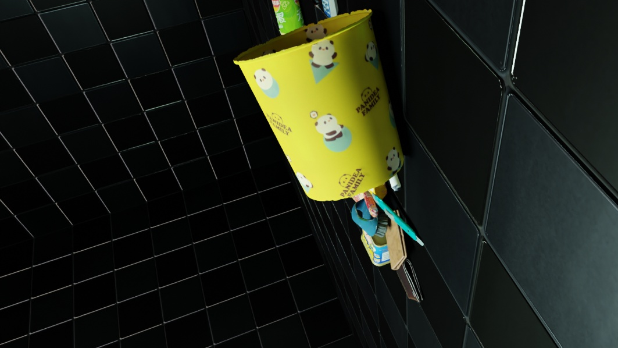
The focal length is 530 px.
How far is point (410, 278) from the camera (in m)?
1.17
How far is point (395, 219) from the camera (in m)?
1.04
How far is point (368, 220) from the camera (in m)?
1.13
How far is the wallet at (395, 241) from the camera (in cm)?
112.0
